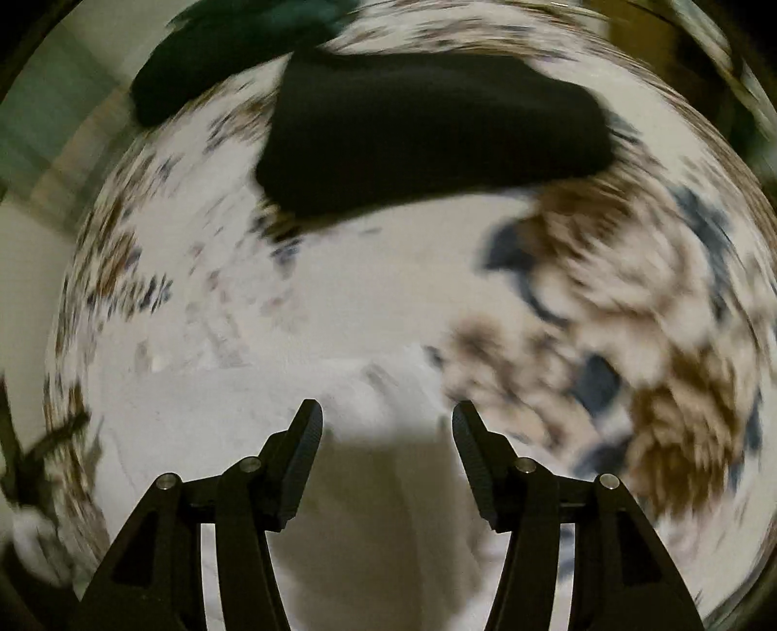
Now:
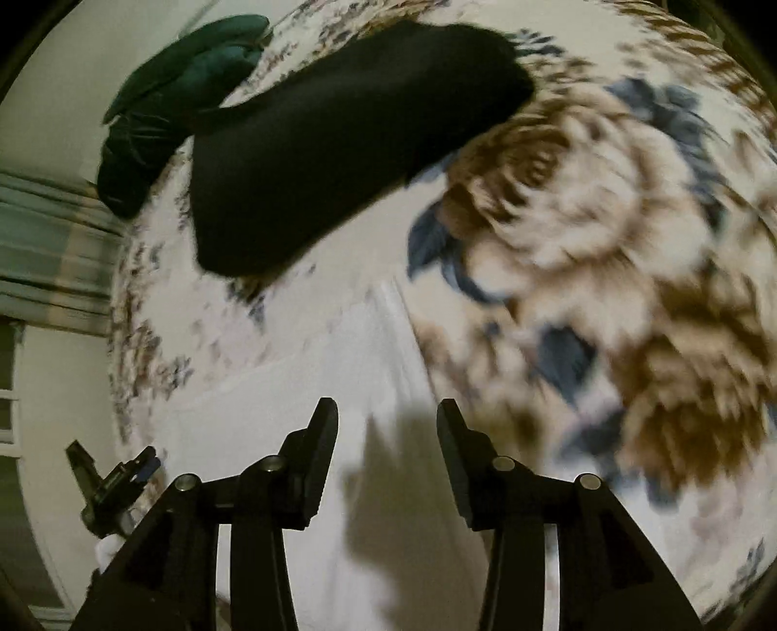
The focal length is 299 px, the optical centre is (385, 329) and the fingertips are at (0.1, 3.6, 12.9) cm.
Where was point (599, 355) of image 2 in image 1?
[621, 388]
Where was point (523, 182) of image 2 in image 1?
[595, 234]
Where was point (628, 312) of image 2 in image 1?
[648, 362]
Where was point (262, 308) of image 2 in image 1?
[294, 251]
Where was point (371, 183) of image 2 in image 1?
[459, 179]
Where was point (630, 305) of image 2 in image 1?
[650, 356]
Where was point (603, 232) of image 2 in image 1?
[645, 295]
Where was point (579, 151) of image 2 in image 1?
[640, 228]
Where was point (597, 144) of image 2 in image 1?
[653, 230]
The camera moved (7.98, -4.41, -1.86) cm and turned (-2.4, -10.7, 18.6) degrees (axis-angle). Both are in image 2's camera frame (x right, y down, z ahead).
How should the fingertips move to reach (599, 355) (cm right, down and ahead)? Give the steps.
Match in image 1: (621, 388)
Lens distortion: too large to triangulate
Depth ≈ 15.4 cm
Right of the camera ≈ 13.6 cm
Down from the camera ≈ 1.6 cm
Offset = (right, down, depth) − fingertips = (13.6, 1.6, 15.4) − (0.1, 3.6, 12.9) = (13.5, -2.0, 2.5) cm
Between the fingers? no
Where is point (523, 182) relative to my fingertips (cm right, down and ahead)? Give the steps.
Match in image 1: (595, 234)
Lens distortion: too large to triangulate
Depth ≈ 18.8 cm
Right of the camera ≈ 10.4 cm
Down from the camera ≈ -11.1 cm
Offset = (right, down, depth) − fingertips = (10.4, -11.1, 18.8) − (0.1, 3.6, 12.9) = (10.3, -14.7, 5.9) cm
Between the fingers? no
